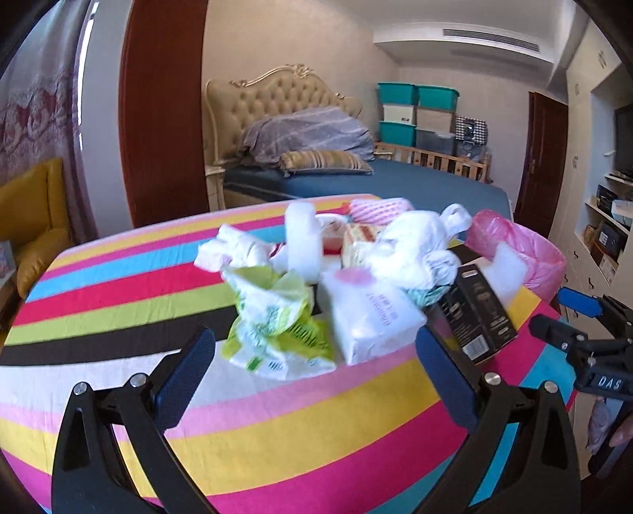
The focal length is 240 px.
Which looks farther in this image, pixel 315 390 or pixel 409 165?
pixel 409 165

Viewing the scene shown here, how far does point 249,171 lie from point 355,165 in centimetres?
76.9

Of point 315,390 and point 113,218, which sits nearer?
point 315,390

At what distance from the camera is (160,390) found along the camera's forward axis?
59mm

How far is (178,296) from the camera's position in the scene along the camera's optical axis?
249mm

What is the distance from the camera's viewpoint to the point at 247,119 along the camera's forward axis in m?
1.779

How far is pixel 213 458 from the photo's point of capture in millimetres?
109

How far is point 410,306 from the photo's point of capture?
193mm

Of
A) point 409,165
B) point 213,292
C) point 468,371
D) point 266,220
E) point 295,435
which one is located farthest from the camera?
point 409,165

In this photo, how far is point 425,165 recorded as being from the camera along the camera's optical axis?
3018 mm

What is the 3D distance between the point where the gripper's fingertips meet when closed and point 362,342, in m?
0.055

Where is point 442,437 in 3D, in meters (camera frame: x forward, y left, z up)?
(0.122, -0.089, -0.125)

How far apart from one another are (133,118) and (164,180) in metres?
0.231

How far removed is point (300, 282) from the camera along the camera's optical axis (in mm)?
183

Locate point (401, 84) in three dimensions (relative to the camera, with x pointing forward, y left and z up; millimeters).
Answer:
(2680, -1214, 2526)

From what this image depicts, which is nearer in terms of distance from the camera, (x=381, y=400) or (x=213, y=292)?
(x=381, y=400)

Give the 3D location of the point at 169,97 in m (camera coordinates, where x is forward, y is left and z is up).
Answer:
(0.507, 0.438, 0.488)

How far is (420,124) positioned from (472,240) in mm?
3284

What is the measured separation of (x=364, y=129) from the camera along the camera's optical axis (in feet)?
6.824

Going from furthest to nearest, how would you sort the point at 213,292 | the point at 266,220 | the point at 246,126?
the point at 246,126, the point at 266,220, the point at 213,292

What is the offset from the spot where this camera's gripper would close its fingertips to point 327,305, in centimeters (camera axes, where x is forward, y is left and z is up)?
(7.9, -1.0, -0.3)

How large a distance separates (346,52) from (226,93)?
1974 mm

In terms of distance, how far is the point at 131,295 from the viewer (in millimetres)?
242

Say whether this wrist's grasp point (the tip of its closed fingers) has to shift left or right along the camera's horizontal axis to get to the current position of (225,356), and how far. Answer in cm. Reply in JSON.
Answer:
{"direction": "left", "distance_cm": 6.4}

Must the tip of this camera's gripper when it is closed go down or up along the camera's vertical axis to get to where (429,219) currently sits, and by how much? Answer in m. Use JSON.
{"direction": "up", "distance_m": 0.069}

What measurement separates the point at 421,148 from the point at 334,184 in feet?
8.250

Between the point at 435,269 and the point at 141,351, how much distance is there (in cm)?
27.2
